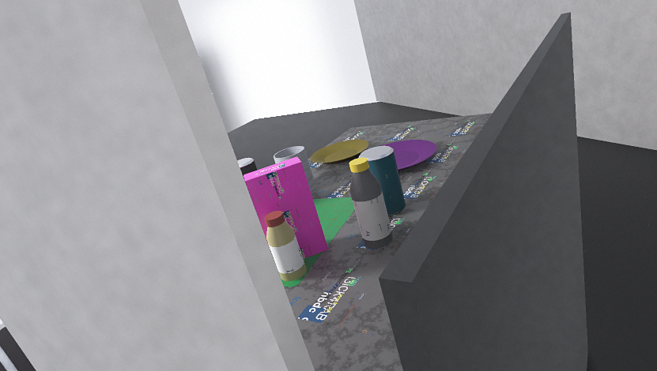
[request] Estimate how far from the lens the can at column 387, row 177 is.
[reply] Roughly 0.757 m
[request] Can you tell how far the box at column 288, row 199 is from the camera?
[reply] Roughly 0.688 m
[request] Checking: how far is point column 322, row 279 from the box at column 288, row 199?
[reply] Roughly 0.142 m
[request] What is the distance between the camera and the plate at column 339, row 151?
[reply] Roughly 1.231 m
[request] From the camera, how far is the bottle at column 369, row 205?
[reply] Roughly 0.669 m
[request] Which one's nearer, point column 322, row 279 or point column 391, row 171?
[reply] Point column 322, row 279
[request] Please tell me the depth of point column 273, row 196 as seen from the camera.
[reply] Roughly 0.679 m
